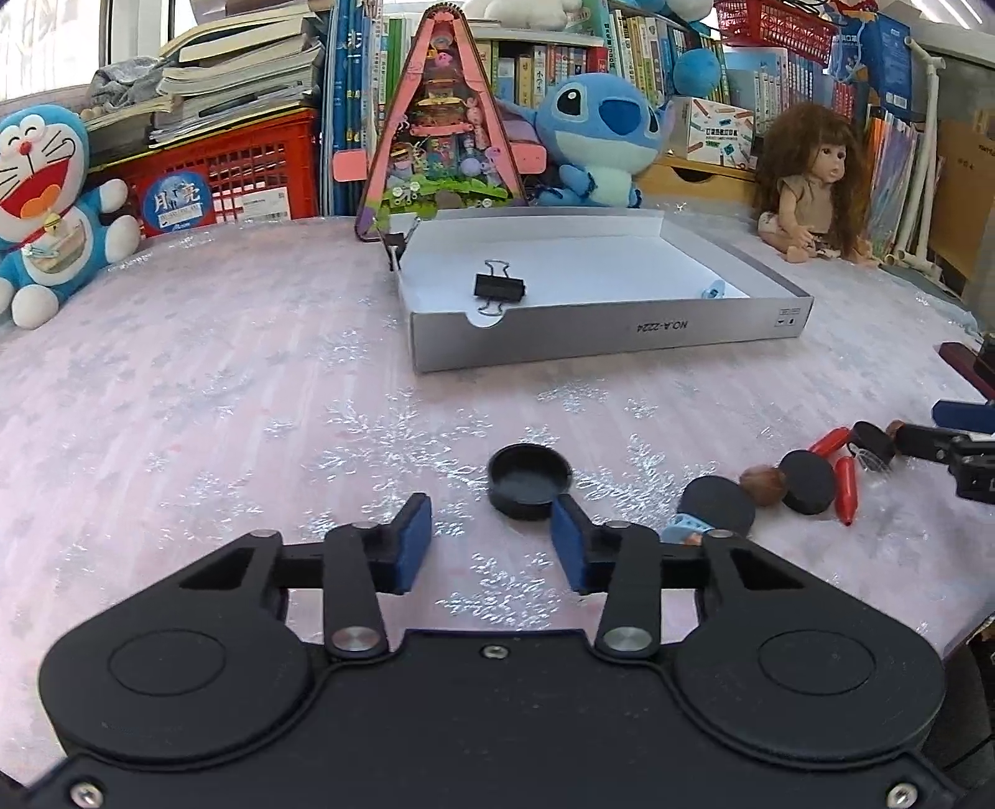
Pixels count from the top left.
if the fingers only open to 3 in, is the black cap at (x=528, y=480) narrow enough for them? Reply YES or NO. YES
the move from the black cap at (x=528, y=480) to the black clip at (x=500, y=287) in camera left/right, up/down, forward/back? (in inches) 0.4 in left / 4.2 in up / 5.3 in forward
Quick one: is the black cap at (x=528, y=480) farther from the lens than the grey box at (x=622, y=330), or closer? closer
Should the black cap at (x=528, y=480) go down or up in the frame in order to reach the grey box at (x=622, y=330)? up
